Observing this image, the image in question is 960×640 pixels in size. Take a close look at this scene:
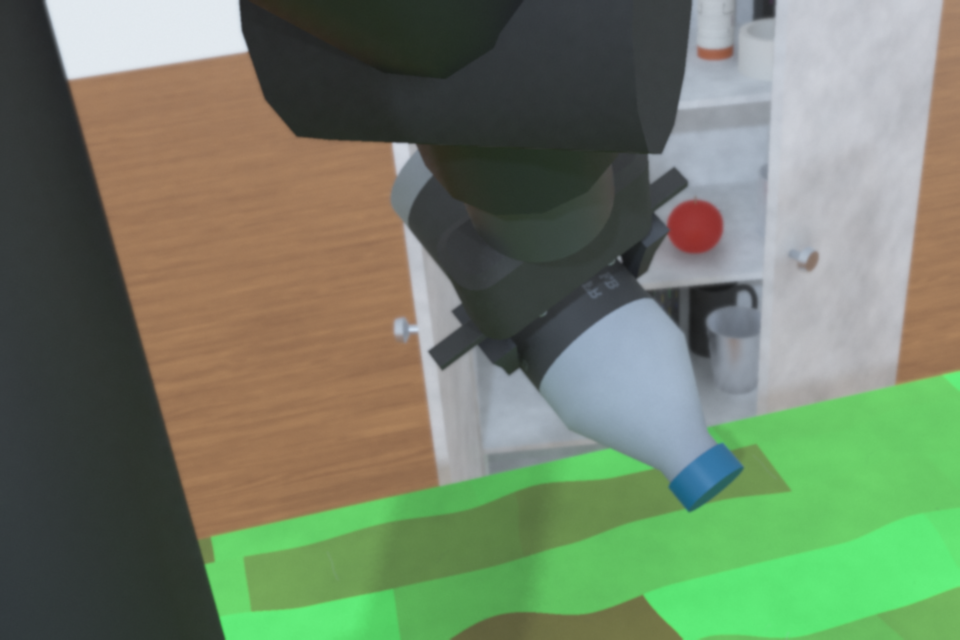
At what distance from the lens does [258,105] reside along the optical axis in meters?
3.605

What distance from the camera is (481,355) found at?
70.04 inches

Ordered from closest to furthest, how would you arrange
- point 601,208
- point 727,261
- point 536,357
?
1. point 601,208
2. point 536,357
3. point 727,261

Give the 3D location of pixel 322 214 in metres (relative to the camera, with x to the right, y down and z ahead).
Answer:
(-0.400, -0.268, 2.865)

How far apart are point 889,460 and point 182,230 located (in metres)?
2.501

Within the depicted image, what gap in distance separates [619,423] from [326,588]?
163 millimetres

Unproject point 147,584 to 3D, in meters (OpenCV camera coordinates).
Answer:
(-0.044, 0.035, 0.149)

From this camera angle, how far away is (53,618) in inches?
5.36

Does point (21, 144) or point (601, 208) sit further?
point (601, 208)

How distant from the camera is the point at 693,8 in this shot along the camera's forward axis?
154.3 cm

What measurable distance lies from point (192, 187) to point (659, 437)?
9.146 feet

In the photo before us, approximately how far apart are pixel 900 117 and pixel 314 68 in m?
1.169

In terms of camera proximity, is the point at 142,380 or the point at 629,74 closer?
the point at 142,380

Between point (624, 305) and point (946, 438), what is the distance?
8.50 inches

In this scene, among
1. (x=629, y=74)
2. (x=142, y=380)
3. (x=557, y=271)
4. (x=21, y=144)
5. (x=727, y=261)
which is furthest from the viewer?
(x=727, y=261)

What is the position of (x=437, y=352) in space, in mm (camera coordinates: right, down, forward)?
(-17, 13, 445)

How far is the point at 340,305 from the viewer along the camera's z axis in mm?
2459

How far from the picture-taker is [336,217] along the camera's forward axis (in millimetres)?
2843

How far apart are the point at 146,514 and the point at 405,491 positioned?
69.89 inches

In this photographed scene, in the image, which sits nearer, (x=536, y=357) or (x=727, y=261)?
(x=536, y=357)

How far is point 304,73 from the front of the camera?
0.854ft

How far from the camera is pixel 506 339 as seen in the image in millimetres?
449

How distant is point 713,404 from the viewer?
5.300 ft
